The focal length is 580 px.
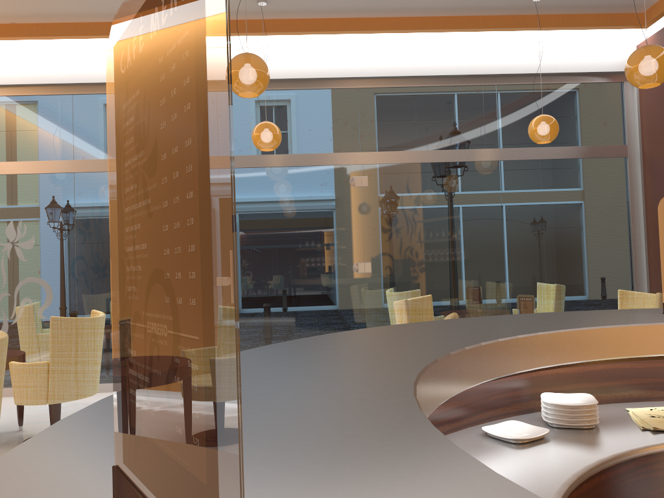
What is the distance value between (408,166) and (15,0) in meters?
4.36

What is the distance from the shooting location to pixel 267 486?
534 millimetres

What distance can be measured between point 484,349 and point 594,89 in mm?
6424

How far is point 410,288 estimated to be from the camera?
6665mm

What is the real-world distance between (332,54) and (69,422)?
636cm

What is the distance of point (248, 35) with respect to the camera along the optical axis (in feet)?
20.6

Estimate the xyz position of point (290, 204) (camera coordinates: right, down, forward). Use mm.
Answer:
(-476, -513, 6643)

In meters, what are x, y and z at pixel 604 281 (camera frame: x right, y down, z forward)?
(3.20, 0.38, 6.76)

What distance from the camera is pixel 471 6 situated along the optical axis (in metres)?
6.05

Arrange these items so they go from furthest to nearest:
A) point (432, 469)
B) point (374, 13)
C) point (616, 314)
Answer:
point (374, 13) > point (616, 314) > point (432, 469)

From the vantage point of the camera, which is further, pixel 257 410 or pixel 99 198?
pixel 99 198

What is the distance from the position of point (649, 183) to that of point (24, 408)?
284 inches

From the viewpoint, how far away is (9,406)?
5945 mm

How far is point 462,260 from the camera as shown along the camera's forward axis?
670cm

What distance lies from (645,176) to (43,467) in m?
7.34

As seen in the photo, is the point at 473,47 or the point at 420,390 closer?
the point at 420,390

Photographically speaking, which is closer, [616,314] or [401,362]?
[401,362]

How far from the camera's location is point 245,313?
259 inches

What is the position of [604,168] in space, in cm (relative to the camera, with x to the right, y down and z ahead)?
(322, -96, 681)

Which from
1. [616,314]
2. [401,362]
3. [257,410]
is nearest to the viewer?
[257,410]

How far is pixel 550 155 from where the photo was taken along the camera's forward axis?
678 cm

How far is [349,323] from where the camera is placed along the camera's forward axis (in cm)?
662

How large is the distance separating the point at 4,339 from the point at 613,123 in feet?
21.7
